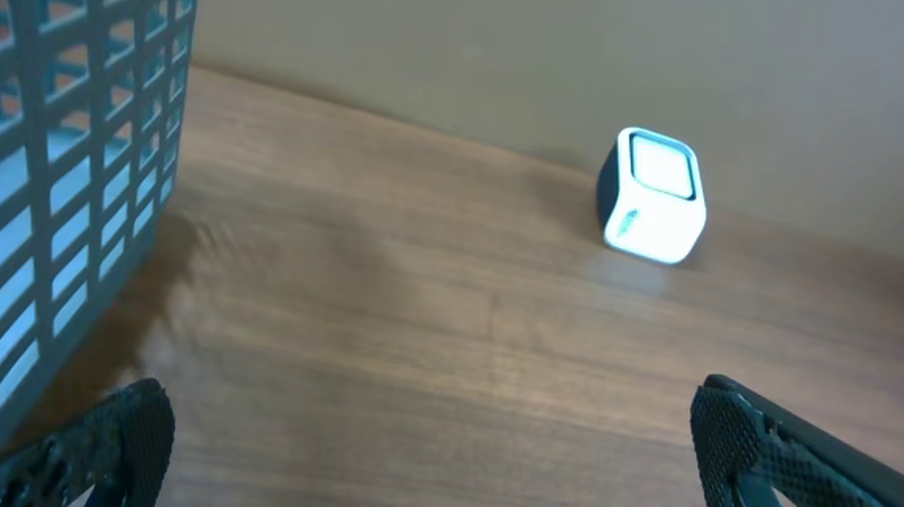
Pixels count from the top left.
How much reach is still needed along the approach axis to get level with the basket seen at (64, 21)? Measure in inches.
3.8 in.
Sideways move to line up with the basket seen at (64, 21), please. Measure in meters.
Left: 0.114 m.
